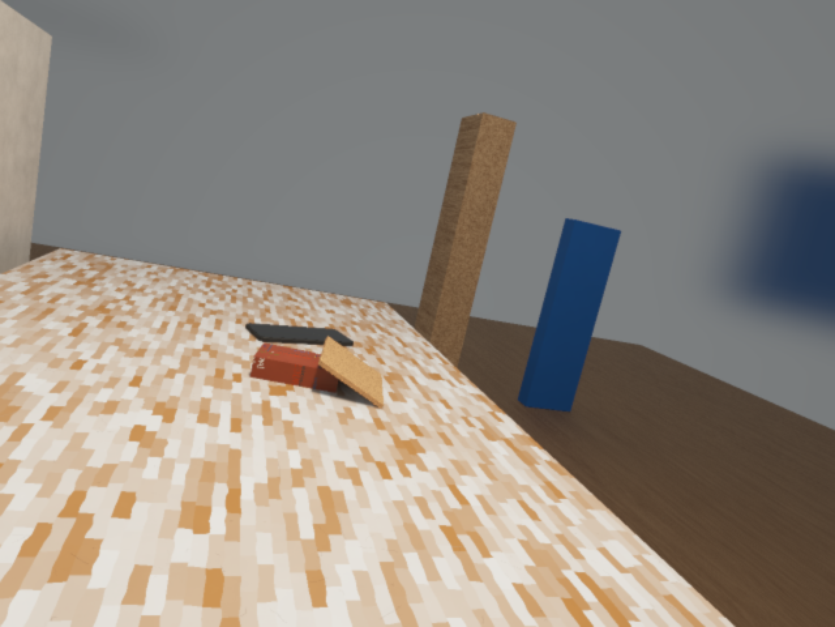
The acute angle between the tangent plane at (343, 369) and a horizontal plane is 25 deg.
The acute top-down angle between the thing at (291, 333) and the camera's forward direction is 54 deg.
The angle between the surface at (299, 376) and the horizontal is 90 deg.
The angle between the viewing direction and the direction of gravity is 80 deg.
